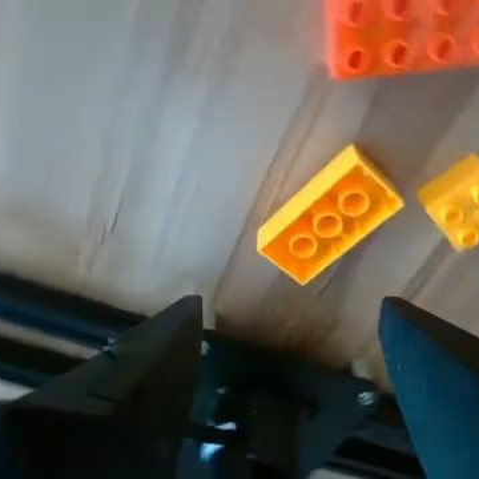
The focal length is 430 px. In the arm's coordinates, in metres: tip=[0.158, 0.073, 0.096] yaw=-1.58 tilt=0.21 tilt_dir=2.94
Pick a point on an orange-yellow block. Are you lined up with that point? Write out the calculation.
Orange-yellow block: pixel (343, 204)
Going straight down, the gripper lands at: (291, 165)
Error right in the image ≈ 0.024 m
Error up in the image ≈ -0.013 m
Image right, in the arm's axes = (cos(yaw), sin(yaw)) = (cos(-1.58), sin(-1.58)) = (-0.009, -1.000)
Image up, in the arm's axes = (-sin(yaw), cos(yaw)) = (1.000, -0.009)
Move = error right × image right + error up × image up = 0.024 × (-0.009, -1.000) + (-0.013) × (1.000, -0.009) = (-0.013, -0.024) m
Goal = tip + move = (0.158, 0.073) + (-0.013, -0.024) = (0.145, 0.049) m
Distance to move = √((-0.013)² + (-0.024)²) = 0.027 m
Lined up (within 0.02 m)? 0.027 ≥ 0.02, so no
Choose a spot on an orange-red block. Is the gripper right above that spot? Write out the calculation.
Orange-red block: pixel (394, 37)
Going straight down, the gripper lands at: (291, 165)
Error right in the image ≈ 0.035 m
Error up in the image ≈ 0.055 m
Image right, in the arm's axes = (cos(yaw), sin(yaw)) = (cos(-1.58), sin(-1.58)) = (-0.009, -1.000)
Image up, in the arm's axes = (-sin(yaw), cos(yaw)) = (1.000, -0.009)
Move = error right × image right + error up × image up = 0.035 × (-0.009, -1.000) + 0.055 × (1.000, -0.009) = (0.055, -0.035) m
Goal = tip + move = (0.158, 0.073) + (0.055, -0.035) = (0.213, 0.038) m
Distance to move = √(0.055² + (-0.035)²) = 0.065 m
Lined up (within 0.02 m)? 0.065 ≥ 0.02, so no
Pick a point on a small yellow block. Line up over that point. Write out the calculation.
Small yellow block: pixel (465, 200)
Going straight down, the gripper lands at: (291, 165)
Error right in the image ≈ 0.077 m
Error up in the image ≈ -0.009 m
Image right, in the arm's axes = (cos(yaw), sin(yaw)) = (cos(-1.58), sin(-1.58)) = (-0.009, -1.000)
Image up, in the arm's axes = (-sin(yaw), cos(yaw)) = (1.000, -0.009)
Move = error right × image right + error up × image up = 0.077 × (-0.009, -1.000) + (-0.009) × (1.000, -0.009) = (-0.010, -0.077) m
Goal = tip + move = (0.158, 0.073) + (-0.010, -0.077) = (0.148, -0.004) m
Distance to move = √((-0.010)² + (-0.077)²) = 0.078 m
Lined up already (within 0.02 m)? 0.078 ≥ 0.02, so no
